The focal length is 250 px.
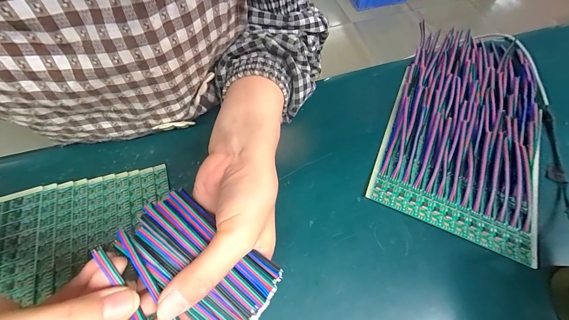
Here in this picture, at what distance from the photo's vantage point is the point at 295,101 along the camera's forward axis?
264 millimetres

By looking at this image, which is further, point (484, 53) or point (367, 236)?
point (484, 53)

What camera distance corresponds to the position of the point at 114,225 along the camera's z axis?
0.232m

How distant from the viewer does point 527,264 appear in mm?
229

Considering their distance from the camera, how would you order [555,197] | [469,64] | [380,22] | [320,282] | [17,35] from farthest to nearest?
[380,22], [469,64], [555,197], [320,282], [17,35]

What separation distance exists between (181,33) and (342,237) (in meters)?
0.219

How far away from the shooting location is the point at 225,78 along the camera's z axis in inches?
10.38

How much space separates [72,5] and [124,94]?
0.062 meters

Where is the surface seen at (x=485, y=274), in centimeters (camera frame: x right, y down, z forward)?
(18.8, 10.7, 23.3)

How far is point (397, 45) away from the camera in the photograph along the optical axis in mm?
1228

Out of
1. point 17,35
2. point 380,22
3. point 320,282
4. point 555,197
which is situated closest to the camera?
point 17,35

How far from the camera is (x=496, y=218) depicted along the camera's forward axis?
0.245 meters

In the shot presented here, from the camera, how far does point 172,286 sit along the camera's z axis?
0.146 metres

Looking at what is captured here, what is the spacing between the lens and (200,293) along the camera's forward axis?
146 millimetres

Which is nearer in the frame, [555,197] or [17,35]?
[17,35]

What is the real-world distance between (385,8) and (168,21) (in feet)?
5.577

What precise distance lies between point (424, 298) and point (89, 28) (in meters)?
0.328

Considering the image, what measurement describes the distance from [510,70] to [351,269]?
31.7 centimetres

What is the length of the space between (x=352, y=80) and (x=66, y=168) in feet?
1.145

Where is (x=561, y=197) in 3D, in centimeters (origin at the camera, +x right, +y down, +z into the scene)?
(28.2, 3.8, 25.4)

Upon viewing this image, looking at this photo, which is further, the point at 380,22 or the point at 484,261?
the point at 380,22

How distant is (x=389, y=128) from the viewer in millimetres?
289

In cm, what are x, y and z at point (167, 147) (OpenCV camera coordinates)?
(-13.0, -1.4, 27.7)
